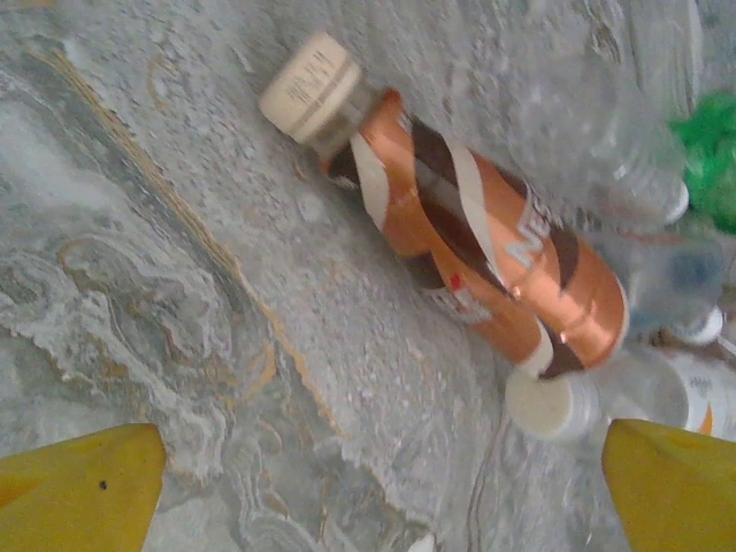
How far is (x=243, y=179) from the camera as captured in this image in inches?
6.04

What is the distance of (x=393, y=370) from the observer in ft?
0.658

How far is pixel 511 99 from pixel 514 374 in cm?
13.8

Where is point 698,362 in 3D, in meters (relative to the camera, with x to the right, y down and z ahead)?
(0.195, 0.052, 0.268)

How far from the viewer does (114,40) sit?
128 mm

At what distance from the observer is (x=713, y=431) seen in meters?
0.251

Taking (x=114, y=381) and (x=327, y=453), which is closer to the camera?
(x=114, y=381)

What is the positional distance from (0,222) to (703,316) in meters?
0.354

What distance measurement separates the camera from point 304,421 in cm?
17.7

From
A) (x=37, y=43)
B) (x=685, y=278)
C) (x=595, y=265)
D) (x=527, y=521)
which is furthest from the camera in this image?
(x=527, y=521)

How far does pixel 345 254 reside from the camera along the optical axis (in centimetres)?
18.0

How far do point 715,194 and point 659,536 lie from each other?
1.036ft

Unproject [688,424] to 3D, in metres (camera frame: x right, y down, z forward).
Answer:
(0.166, 0.078, 0.235)

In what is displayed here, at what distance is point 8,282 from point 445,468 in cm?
19.7

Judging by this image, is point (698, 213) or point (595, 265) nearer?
point (595, 265)

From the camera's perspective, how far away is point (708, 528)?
6.5 cm

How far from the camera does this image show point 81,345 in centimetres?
13.1

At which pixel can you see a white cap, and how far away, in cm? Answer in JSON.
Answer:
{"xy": [541, 405], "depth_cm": 21.1}
